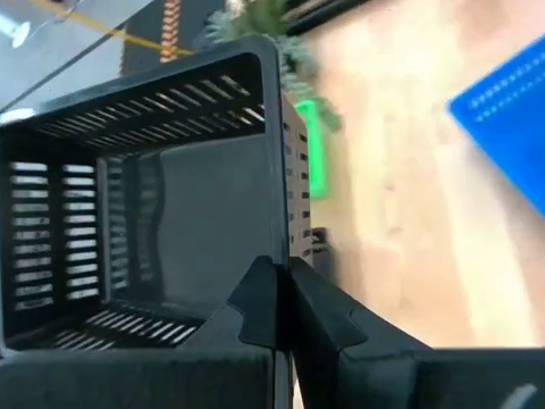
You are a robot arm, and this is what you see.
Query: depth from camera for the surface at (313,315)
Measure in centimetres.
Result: It's about 7.1 cm away.
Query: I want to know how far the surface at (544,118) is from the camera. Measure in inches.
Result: Approximately 13.8 in.
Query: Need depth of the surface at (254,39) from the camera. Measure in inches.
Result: That's 4.2 in.
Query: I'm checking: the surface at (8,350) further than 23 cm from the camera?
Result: no
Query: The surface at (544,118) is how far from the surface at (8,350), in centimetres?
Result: 44.1 cm
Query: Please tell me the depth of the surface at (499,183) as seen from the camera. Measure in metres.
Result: That's 0.357 m.
